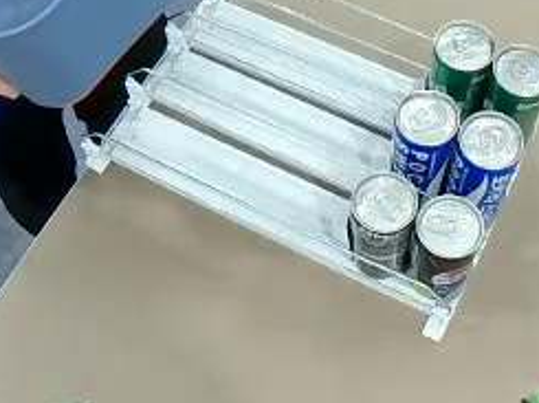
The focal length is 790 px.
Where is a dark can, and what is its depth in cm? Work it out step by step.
Location: (447, 225)
Opposite edges: (414, 236), (476, 257)
Apparent size = sqrt((476 - 414)**2 + (257 - 236)**2) = 65 px
Actual size ~ 5.0 cm
Distance from the camera = focal length * actual size / apparent size = 790 * 5.0 / 65 = 60.8 cm
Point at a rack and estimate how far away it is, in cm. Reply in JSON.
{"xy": [260, 117], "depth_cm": 77.5}
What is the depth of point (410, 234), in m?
0.622
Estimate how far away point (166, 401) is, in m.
0.663
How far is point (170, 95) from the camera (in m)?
0.790
